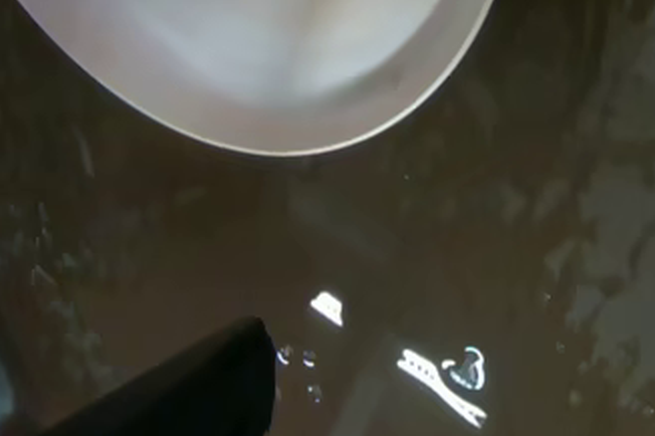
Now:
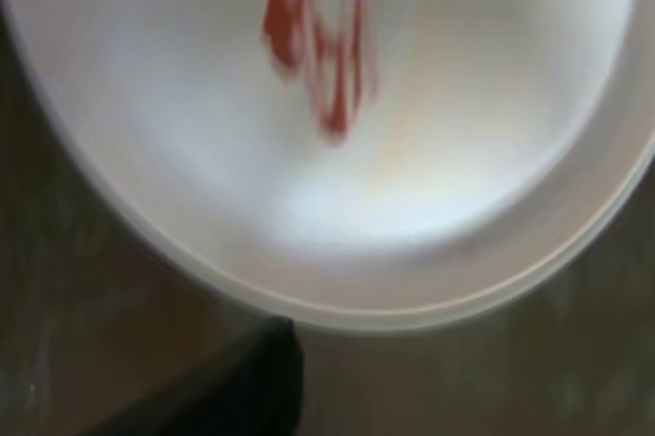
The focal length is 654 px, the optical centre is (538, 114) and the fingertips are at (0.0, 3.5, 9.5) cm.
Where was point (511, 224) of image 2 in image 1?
[423, 48]
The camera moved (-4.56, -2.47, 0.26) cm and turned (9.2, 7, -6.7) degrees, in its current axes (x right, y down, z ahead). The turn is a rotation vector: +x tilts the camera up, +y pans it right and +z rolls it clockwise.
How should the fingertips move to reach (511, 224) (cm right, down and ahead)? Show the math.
Match in image 1: (423, 48)
Lens distortion: small
With the camera's turn undone = (423, 48) rotated by (-9.2, -7, 6.7) degrees = (342, 135)
Parallax in x = 342 - 511 = -169 px
Pixels from centre = 342 - 538 = -196 px
Depth = (focal length × move right - pixels from centre × move ahead) / parallax = (654 × (-4.56) - (-196) × 0.26) / (-169) = (-2982.24 - (-50.96)) / (-169) = -2931.28 / (-169) = 17.3 cm
Right of the camera = (x - centre x) × depth / focal length = (511 - 538) × 17.3 / 654 = -0.7 cm
Down from the camera = (y - centre y) × depth / focal length = (224 - 114) × 17.3 / 654 = 2.9 cm
Offset = (right, down, depth) - fingertips = (-0.7, 2.9, 17.3) - (0.0, 3.5, 9.5) = (-0.7, -0.6, 7.8) cm
Between the fingers? no
